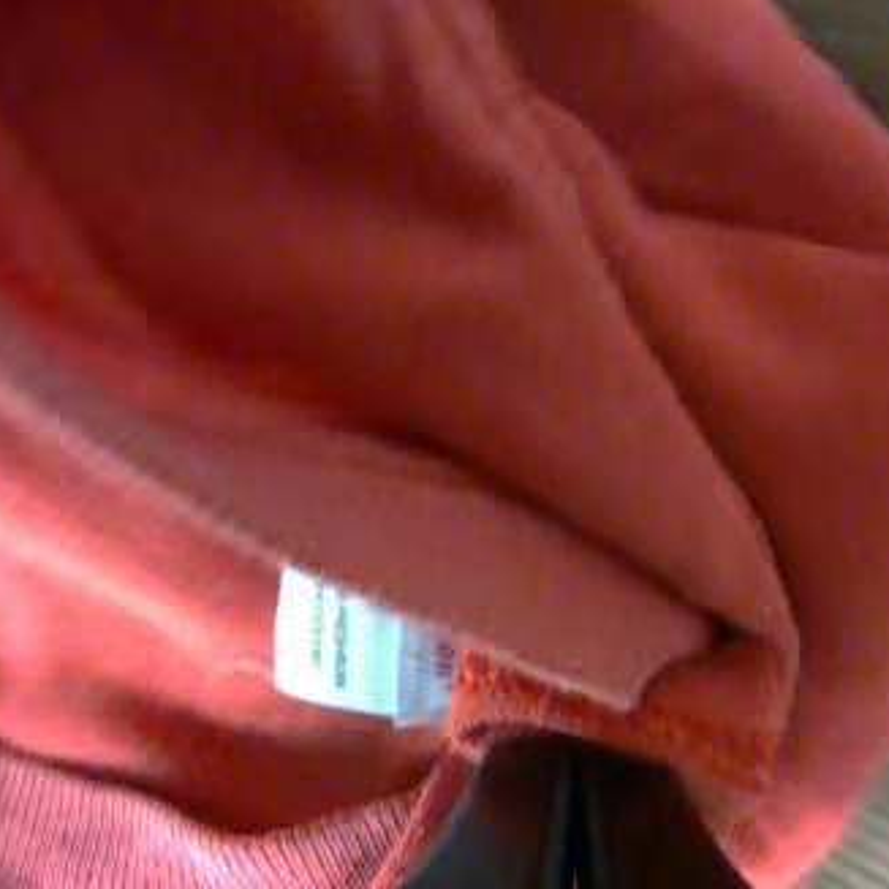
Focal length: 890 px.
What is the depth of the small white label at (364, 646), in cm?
10.6
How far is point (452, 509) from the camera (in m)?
0.10
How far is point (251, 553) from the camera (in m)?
0.11
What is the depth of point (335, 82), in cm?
10.2
